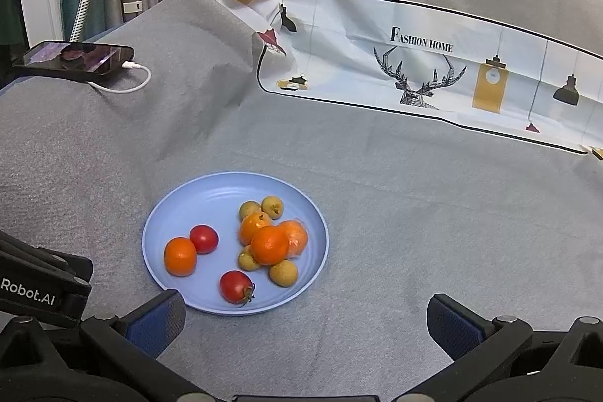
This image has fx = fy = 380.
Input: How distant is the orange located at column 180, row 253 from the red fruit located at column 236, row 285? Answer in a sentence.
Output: It's about 64 mm.
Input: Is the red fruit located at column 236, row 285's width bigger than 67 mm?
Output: no
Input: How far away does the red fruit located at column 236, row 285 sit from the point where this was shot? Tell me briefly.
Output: Depth: 342 mm.
